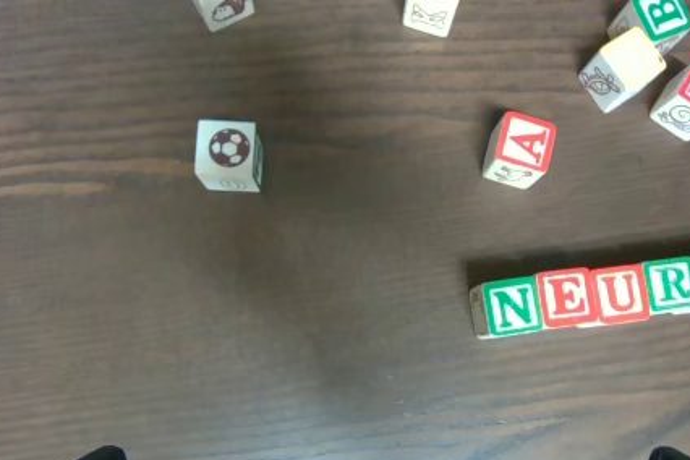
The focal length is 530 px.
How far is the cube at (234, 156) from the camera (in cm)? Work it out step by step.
Real span ≈ 3.4 cm
Endpoints: (197, 154), (263, 158)
Span in pixels = √((263 − 197)² + (158 − 154)²) = 66 px
Distance from the camera = focal length × real span / span in pixels = 530 × 3.4 / 66 = 27.3 cm
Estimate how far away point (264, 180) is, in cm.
30.4
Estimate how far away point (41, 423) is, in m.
0.280
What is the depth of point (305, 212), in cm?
30.4
